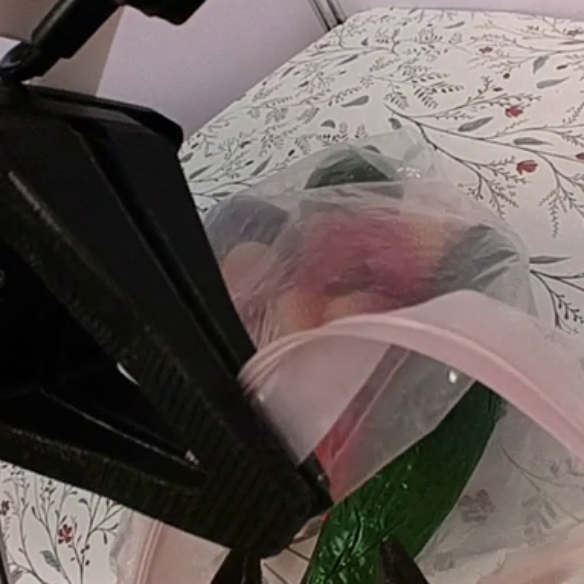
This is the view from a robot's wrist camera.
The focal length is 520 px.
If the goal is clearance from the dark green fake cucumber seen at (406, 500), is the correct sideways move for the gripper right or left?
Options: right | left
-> left
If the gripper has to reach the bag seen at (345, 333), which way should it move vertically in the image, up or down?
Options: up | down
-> up
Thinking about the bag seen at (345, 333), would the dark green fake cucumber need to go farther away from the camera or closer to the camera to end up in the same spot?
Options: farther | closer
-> closer
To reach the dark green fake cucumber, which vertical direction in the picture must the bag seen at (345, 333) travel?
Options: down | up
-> down
